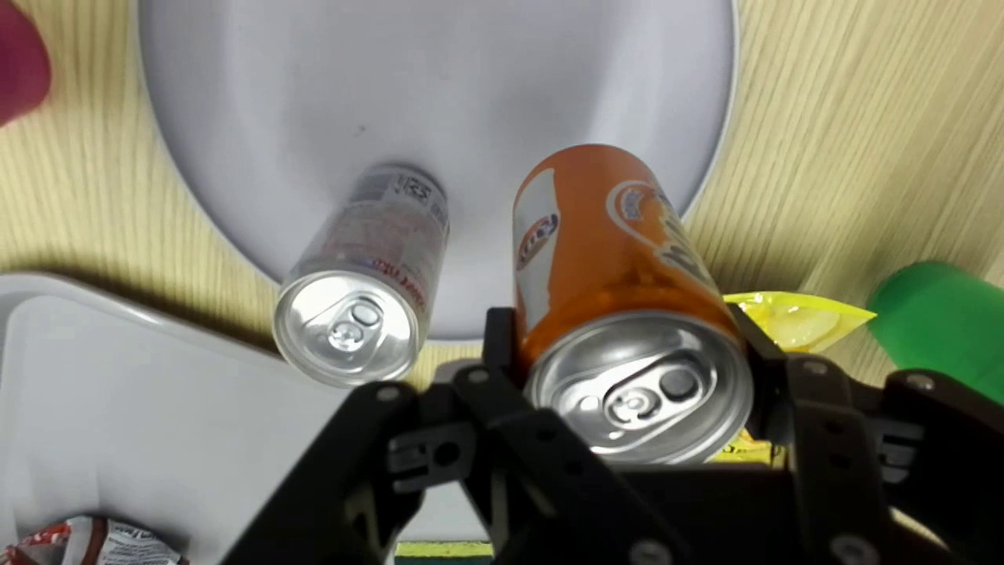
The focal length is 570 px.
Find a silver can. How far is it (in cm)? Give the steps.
Pixel: (354, 311)
Opposite edges: (299, 260), (435, 290)
Size in the image = sqrt((435 - 299)**2 + (290 - 260)**2) = 139 px
True size ~ 5.1 cm
Distance = focal length * true size / size in the image = 570 * 5.1 / 139 = 20.9 cm
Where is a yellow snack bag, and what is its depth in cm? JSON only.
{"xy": [803, 320], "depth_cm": 30.8}
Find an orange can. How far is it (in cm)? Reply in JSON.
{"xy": [629, 340], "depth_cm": 12.7}
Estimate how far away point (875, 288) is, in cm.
32.1
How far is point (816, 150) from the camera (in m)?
0.284
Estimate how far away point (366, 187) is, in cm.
26.0
